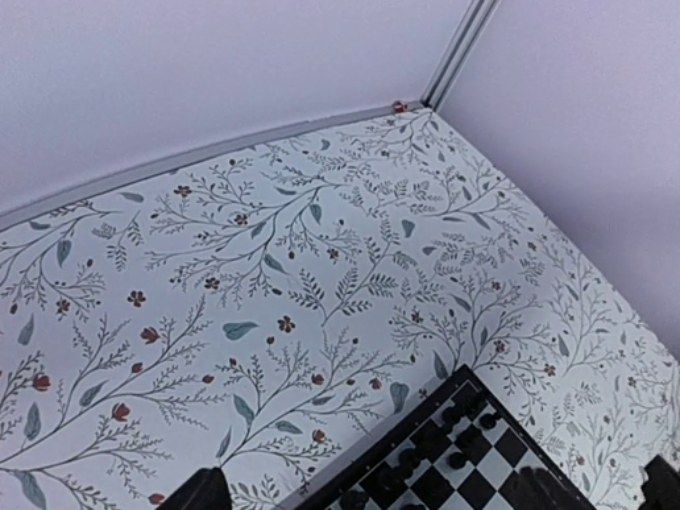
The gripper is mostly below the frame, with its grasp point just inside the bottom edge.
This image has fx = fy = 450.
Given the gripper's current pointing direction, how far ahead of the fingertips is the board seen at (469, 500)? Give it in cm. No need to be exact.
~17 centimetres
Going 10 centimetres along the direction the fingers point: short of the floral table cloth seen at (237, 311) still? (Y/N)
Y
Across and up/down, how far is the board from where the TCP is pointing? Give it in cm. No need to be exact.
9 centimetres to the right, then 25 centimetres down
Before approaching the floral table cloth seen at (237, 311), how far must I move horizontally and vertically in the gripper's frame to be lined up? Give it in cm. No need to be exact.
12 centimetres to the left, then 12 centimetres down
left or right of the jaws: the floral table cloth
left
